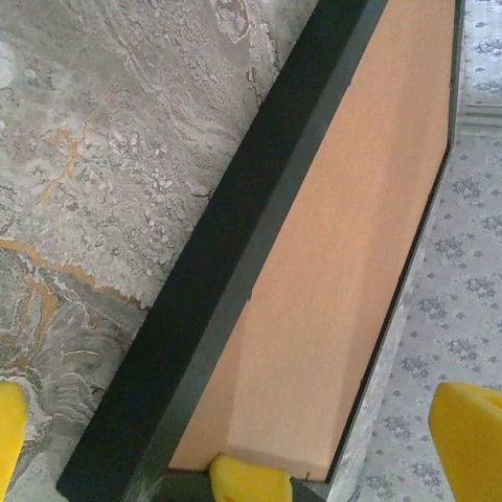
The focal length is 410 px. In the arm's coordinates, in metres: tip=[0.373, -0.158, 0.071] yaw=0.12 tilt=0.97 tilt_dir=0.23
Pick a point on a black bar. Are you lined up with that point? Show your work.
Black bar: at (122, 455)
Spot straight below the gripper: (70, 329)
Offset right in the picture: about 0.000 m
Offset up in the picture: about -0.040 m
Picture right, in the arm's axes = (cos(yaw), sin(yaw)) = (cos(0.12), sin(0.12)) = (0.993, 0.120)
Picture up, in the arm's axes = (-sin(yaw), cos(yaw)) = (-0.120, 0.993)
Move = offset right * picture right + offset up * picture up = 0.000 * (0.993, 0.120) + (-0.040) * (-0.120, 0.993) = (0.005, -0.040) m
Goal = tip + move = (0.373, -0.158) + (0.005, -0.040) = (0.378, -0.198) m
Length of the move = sqrt(0.005^2 + (-0.040)^2) = 0.040 m
Lined up (within 0.02 m)? 0.040 >= 0.02, so no
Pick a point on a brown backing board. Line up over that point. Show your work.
Brown backing board: at (282, 387)
Spot straight below the gripper: (70, 329)
Offset right in the picture: about 0.114 m
Offset up in the picture: about -0.090 m
Picture right, in the arm's axes = (cos(yaw), sin(yaw)) = (cos(0.12), sin(0.12)) = (0.993, 0.120)
Picture up, in the arm's axes = (-sin(yaw), cos(yaw)) = (-0.120, 0.993)
Move = offset right * picture right + offset up * picture up = 0.114 * (0.993, 0.120) + (-0.090) * (-0.120, 0.993) = (0.124, -0.076) m
Goal = tip + move = (0.373, -0.158) + (0.124, -0.076) = (0.497, -0.234) m
Length of the move = sqrt(0.124^2 + (-0.076)^2) = 0.145 m
Lined up to begin with (within 0.02 m)? 0.145 >= 0.02, so no
